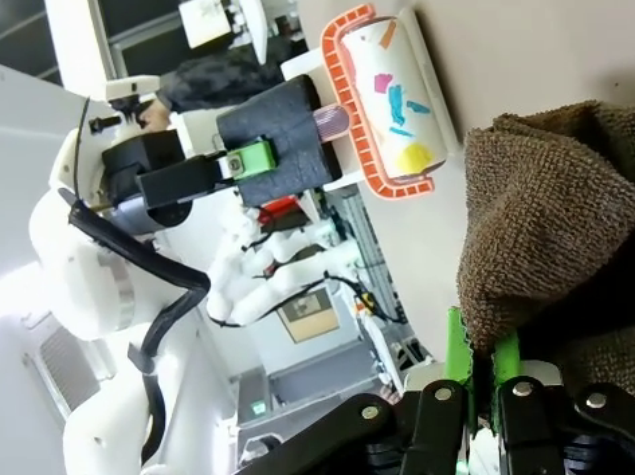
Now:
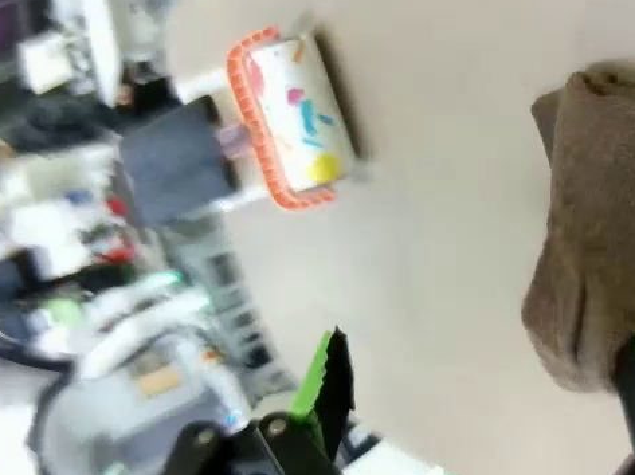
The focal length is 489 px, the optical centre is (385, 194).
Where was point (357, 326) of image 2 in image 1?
hidden
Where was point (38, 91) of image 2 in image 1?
[193, 45]
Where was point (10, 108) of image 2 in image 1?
[164, 61]
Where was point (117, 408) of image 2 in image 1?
[268, 346]
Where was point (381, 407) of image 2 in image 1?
hidden
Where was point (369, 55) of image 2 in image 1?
[464, 38]
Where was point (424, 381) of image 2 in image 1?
hidden
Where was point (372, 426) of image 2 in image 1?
hidden
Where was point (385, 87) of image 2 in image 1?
[481, 74]
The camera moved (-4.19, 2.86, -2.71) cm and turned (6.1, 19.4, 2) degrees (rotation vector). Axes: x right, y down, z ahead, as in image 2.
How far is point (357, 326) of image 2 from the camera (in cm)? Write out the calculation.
Same point in image 1: hidden, so can't triangulate
Depth by eye ≈ 48.0 cm
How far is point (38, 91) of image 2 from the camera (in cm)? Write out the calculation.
Same point in image 1: (193, 45)
Lens distortion: too large to triangulate
Depth by eye ≈ 343.7 cm
